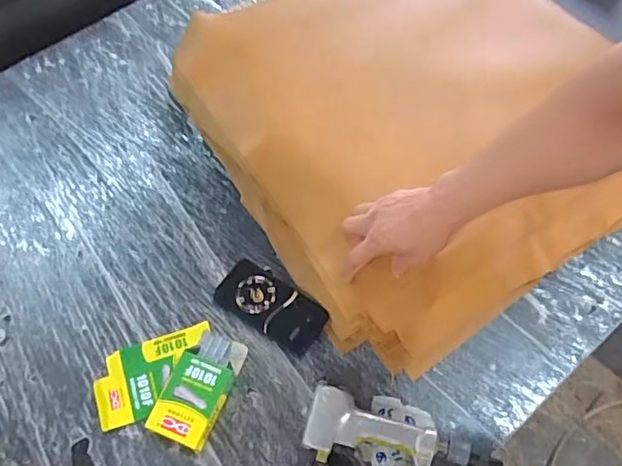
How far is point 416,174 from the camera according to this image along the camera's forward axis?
79.4cm

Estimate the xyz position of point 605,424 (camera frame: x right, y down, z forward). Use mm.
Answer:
(660, 431, 1153)

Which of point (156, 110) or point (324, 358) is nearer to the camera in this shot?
point (324, 358)

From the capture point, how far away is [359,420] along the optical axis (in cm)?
68.0

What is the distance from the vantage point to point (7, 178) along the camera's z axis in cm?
91.8

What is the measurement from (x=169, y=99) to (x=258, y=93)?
0.762 ft

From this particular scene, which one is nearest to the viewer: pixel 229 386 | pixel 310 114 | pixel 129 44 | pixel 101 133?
pixel 229 386

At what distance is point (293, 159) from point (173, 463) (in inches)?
17.30

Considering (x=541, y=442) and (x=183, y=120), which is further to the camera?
(x=541, y=442)

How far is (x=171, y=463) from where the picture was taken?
0.688m

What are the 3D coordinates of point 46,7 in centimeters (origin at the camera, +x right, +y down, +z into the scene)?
(-52.7, -44.6, 112.0)

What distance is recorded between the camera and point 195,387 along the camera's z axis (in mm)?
700

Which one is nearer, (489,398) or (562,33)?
(489,398)

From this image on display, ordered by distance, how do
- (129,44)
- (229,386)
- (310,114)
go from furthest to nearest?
(129,44)
(310,114)
(229,386)

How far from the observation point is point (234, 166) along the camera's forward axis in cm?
85.4

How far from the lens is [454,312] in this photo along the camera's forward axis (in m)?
0.764

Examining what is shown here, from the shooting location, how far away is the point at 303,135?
2.542 ft

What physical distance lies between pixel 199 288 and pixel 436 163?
402mm

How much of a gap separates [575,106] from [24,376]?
0.753m

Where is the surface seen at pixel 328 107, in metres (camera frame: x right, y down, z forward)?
(0.026, -0.183, 0.799)

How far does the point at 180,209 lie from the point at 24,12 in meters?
0.571

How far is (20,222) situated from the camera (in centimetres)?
87.5

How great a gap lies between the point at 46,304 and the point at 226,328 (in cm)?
27.1
